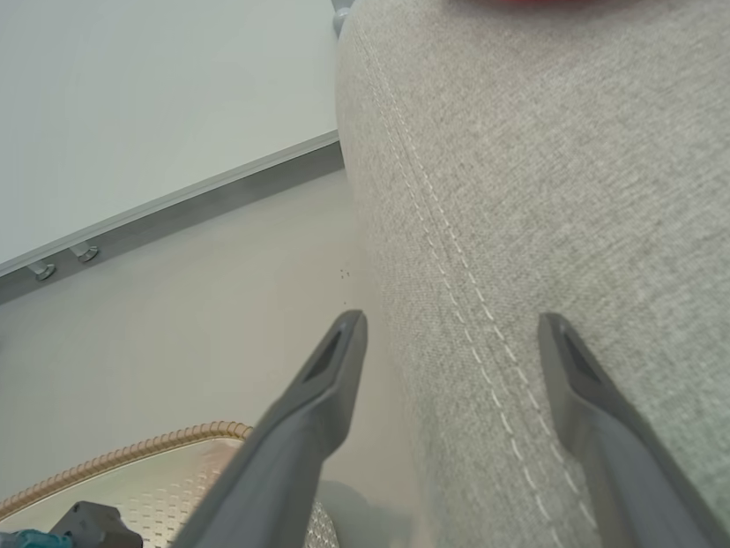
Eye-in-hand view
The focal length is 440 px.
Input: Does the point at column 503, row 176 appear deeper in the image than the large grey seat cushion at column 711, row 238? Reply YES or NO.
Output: YES
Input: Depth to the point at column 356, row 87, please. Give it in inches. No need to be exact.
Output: 10 in
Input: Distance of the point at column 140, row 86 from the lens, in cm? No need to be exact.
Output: 66 cm
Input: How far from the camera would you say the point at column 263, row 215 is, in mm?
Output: 770 mm
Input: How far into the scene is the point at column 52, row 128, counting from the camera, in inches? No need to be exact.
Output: 27 in
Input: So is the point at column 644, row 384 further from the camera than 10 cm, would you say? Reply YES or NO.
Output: NO
